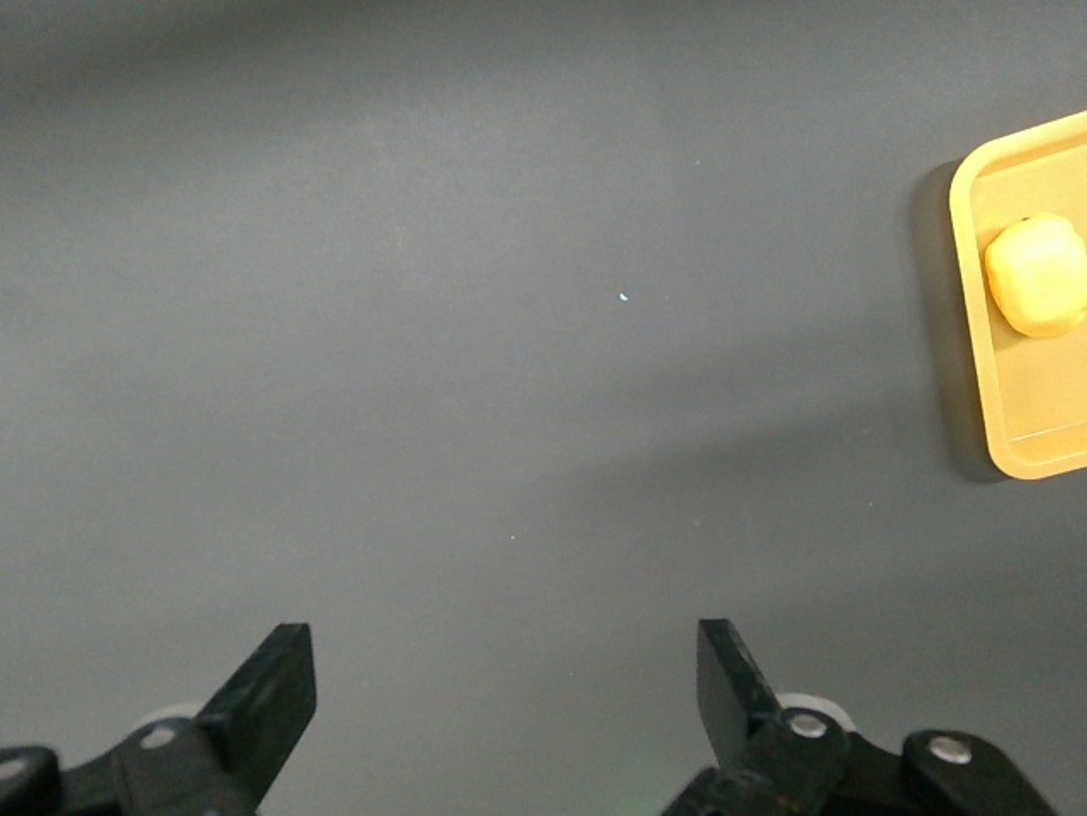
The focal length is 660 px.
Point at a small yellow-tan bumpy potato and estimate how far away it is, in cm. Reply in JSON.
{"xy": [1036, 262], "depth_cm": 46.3}
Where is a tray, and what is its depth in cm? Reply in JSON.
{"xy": [1025, 174], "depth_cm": 48.0}
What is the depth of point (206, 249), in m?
0.521
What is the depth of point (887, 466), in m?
0.541
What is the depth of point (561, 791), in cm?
62.5
